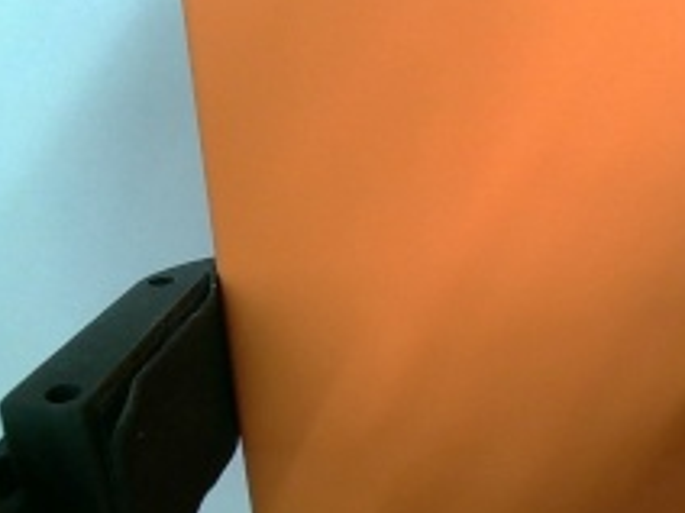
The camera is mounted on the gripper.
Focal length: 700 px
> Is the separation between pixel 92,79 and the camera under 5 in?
no
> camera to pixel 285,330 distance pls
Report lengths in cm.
8.5
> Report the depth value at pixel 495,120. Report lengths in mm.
78
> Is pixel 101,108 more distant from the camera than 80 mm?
yes
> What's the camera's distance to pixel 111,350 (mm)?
74
